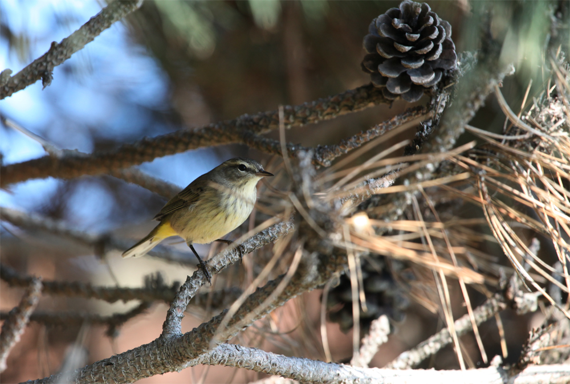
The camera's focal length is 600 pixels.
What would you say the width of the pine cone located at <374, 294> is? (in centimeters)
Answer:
6.2
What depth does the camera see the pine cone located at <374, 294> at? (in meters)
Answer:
0.480
